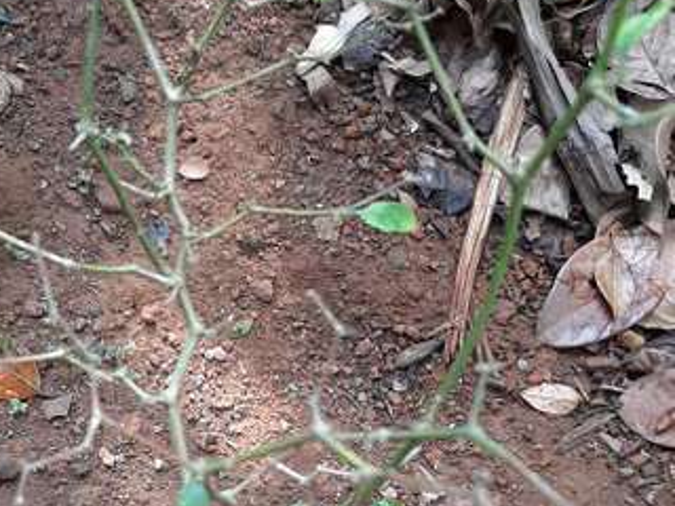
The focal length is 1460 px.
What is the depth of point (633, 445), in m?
1.38
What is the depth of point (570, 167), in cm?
142.2
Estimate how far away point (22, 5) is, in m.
1.43
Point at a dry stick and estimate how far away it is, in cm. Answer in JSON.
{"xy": [484, 211], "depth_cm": 140.3}
